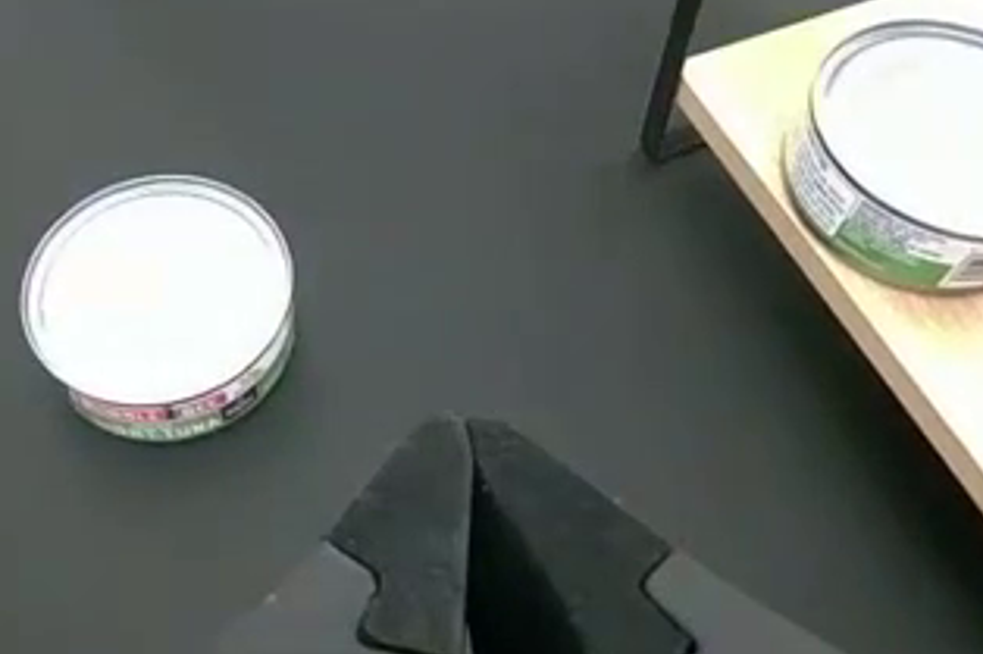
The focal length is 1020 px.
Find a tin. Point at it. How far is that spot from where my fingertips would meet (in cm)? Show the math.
Where the fingertips would meet: pixel (471, 449), depth ≈ 10.9 cm
Tin: pixel (158, 286), depth ≈ 32.7 cm
Forward = object depth − fingertip depth = 32.7 − 10.9 = 21.8 cm
Right of the fingertips ≈ -8.0 cm
Down from the fingertips ≈ -1.5 cm
Straight-line distance = √(forward² + right² + down²) = √(21.8² + (-8.0)² + (-1.5)²) = 23.3 cm
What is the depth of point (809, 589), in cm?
30.7
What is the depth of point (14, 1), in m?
0.439
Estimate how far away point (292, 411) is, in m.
0.338
